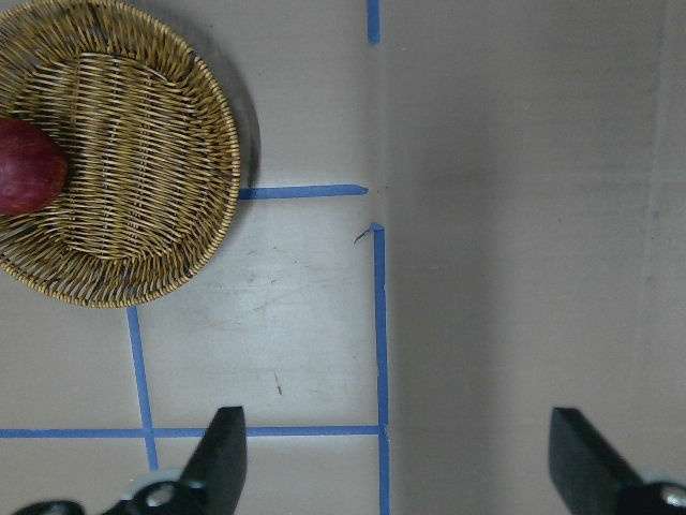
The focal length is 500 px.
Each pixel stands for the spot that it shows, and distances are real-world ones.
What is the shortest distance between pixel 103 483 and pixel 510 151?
519 millimetres

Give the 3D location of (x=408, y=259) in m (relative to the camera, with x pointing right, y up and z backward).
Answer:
(0.055, -0.003, -0.451)

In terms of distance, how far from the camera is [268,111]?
0.43 m

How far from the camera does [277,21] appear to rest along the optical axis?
0.41 m

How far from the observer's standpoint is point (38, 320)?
477 millimetres

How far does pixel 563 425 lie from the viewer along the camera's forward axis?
0.443 feet

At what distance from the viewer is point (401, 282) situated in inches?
17.96

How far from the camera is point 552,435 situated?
0.14 metres

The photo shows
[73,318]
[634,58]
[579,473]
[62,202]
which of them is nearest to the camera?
[579,473]

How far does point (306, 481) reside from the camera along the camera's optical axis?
50.4 centimetres

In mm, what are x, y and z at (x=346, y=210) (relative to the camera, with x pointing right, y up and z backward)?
(-1, 41, -444)

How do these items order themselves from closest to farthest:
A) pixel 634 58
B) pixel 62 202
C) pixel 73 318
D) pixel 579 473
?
pixel 579 473
pixel 634 58
pixel 62 202
pixel 73 318

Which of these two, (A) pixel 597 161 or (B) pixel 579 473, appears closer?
(B) pixel 579 473

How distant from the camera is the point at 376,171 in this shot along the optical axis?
43.5 centimetres

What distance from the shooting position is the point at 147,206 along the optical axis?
44.2 cm

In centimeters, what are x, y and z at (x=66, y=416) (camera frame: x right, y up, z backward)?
(-28.3, -16.2, -49.9)

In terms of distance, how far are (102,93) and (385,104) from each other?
24.2 cm

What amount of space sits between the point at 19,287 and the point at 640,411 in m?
0.61

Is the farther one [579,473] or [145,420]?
[145,420]

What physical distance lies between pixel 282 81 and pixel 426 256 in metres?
0.20

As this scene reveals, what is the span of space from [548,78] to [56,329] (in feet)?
1.66

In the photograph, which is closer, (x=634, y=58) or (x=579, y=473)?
(x=579, y=473)

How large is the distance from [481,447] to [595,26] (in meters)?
0.39
